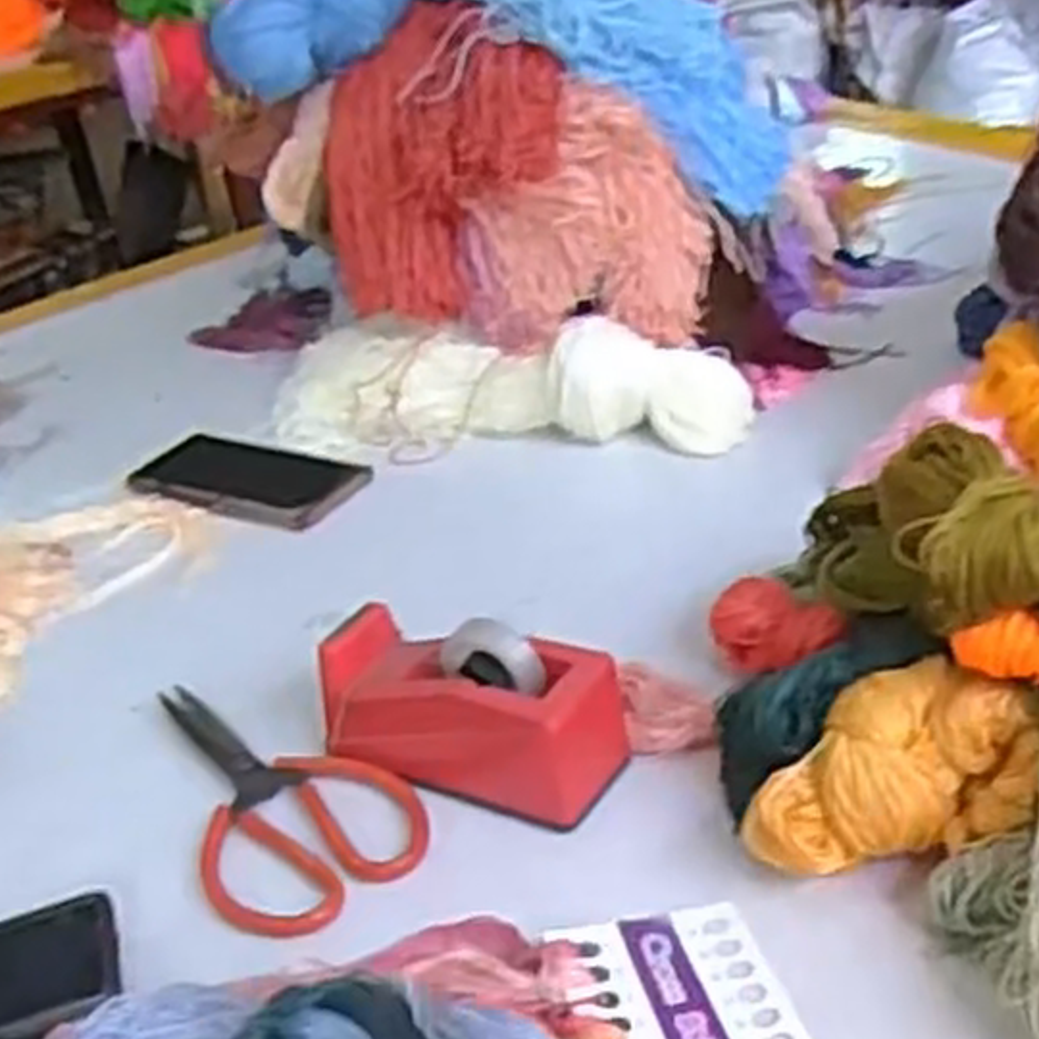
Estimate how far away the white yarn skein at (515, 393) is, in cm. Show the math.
Opposite edges: (275, 399), (755, 393)
Physical span across the view ≈ 33.6 cm
Span in the image = √((755 − 275)² + (399 − 393)²) = 480 px
Focal length ≈ 1420 px
Distance from the camera = focal length × physical span / span in the image = 1420 × 33.6 / 480 = 99.4 cm
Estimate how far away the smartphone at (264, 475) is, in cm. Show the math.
Opposite edges: (127, 484), (371, 470)
Physical span across the view ≈ 16.6 cm
Span in the image = √((371 − 127)² + (484 − 470)²) = 244 px
Distance from the camera = focal length × physical span / span in the image = 1420 × 16.6 / 244 = 96.6 cm
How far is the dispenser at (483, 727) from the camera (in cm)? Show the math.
Opposite edges: (317, 679), (631, 753)
Physical span across the view ≈ 15.6 cm
Span in the image = √((631 − 317)² + (753 − 679)²) = 323 px
Distance from the camera = focal length × physical span / span in the image = 1420 × 15.6 / 323 = 68.6 cm
